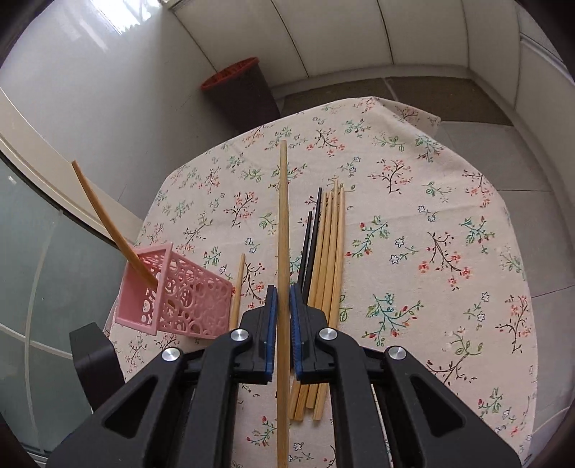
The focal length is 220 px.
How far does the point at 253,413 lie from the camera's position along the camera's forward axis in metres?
0.166

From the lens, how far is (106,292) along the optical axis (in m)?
0.346

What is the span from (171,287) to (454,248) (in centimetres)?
25.3

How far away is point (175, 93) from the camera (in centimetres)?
62.4

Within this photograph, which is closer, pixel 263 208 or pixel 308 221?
pixel 308 221

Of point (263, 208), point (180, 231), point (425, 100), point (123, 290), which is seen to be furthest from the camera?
point (425, 100)

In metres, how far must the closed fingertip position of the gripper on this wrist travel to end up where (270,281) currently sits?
0.102

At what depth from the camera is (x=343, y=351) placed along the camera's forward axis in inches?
2.65

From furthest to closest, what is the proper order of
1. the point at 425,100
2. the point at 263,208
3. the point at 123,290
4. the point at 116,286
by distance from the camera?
the point at 425,100
the point at 116,286
the point at 263,208
the point at 123,290

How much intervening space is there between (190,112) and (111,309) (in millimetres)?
729

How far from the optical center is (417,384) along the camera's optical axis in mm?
49

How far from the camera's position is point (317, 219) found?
0.237 meters

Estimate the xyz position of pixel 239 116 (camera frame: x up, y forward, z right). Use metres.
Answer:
(0.495, 0.789, -0.177)

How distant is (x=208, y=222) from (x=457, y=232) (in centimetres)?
31.7

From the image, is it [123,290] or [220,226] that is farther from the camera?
[220,226]

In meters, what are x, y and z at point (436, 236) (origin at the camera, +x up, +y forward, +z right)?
(0.002, 0.177, 0.148)

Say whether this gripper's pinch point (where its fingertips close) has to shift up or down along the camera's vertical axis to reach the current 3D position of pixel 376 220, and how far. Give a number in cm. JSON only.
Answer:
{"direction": "up", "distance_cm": 5.5}

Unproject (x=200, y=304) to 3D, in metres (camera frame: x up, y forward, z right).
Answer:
(-0.061, 0.190, -0.077)

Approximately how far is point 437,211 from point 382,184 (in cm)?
7.1

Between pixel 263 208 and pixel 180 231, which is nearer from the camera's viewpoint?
pixel 263 208

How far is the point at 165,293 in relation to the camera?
151 mm

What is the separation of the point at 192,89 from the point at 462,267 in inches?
39.04

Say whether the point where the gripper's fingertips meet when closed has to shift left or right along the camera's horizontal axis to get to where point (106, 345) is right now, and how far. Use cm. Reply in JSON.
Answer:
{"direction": "left", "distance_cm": 9.2}

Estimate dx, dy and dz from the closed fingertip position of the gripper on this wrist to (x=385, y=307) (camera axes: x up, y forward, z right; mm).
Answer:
(-23, 42, 87)

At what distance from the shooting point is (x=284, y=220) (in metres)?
0.136

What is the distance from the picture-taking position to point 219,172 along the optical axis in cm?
35.8

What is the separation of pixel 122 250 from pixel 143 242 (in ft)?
0.798
